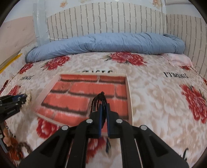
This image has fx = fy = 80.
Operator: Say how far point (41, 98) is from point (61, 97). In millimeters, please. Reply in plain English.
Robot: A straight line from point (41, 98) to point (61, 97) would be 93 millimetres long.
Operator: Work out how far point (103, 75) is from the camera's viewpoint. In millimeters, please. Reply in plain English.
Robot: From the lens, point (103, 75) is about 339 millimetres away.
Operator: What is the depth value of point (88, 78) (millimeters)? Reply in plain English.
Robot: In camera coordinates, point (88, 78) has a depth of 352 millimetres.
